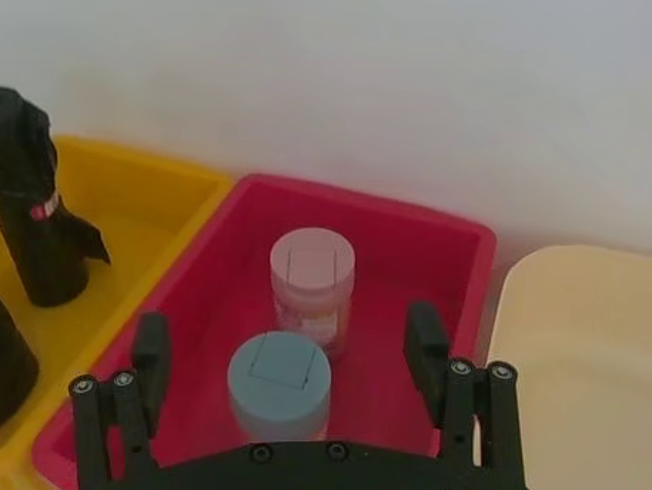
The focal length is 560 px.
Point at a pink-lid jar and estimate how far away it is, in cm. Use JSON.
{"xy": [311, 259], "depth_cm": 32.9}
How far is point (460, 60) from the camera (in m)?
0.318
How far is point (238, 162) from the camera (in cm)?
43.3
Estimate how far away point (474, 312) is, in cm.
30.9
